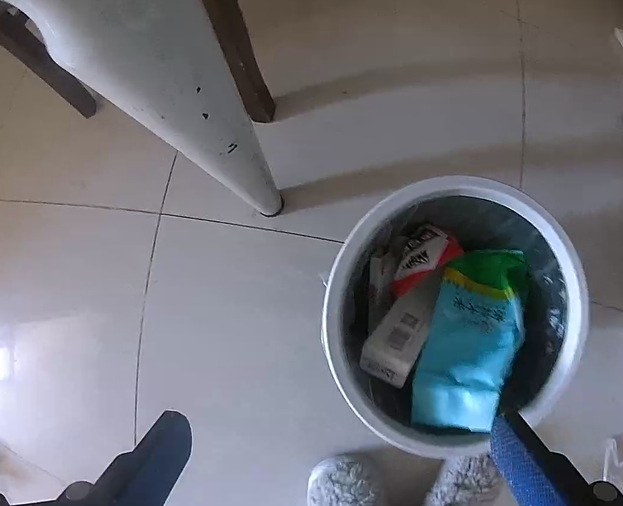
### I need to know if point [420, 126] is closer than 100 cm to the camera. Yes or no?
Yes

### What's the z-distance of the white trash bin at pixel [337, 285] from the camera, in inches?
12

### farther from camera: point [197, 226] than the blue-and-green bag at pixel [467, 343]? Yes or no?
Yes

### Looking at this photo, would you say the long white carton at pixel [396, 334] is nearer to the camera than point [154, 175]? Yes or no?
Yes

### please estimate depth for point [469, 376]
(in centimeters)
28

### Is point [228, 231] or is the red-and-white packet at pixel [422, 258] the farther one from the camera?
point [228, 231]

